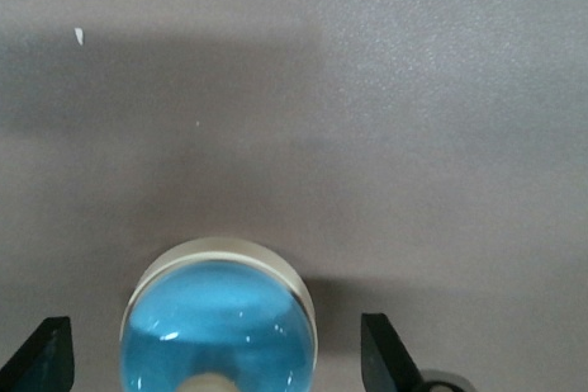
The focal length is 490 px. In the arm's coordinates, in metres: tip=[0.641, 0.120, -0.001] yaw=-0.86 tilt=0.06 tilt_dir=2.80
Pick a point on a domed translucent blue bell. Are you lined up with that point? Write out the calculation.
Domed translucent blue bell: pixel (218, 352)
Where the gripper would land: (216, 324)
Offset right in the picture ≈ 0.004 m
Offset up in the picture ≈ 0.010 m (measured parallel to the ground, though from here the point appears below the landing spot)
Picture right, in the arm's axes = (cos(yaw), sin(yaw)) = (cos(-0.86), sin(-0.86)) = (0.652, -0.758)
Picture up, in the arm's axes = (-sin(yaw), cos(yaw)) = (0.758, 0.652)
Move = offset right · picture right + offset up · picture up = 0.004 · (0.652, -0.758) + 0.010 · (0.758, 0.652) = (0.010, 0.003) m
Target = tip + move = (0.641, 0.120) + (0.010, 0.003) = (0.651, 0.123) m
Length of the move = √(0.010² + 0.003²) = 0.010 m
Lined up (within 0.02 m)? 0.010 < 0.02, so yes
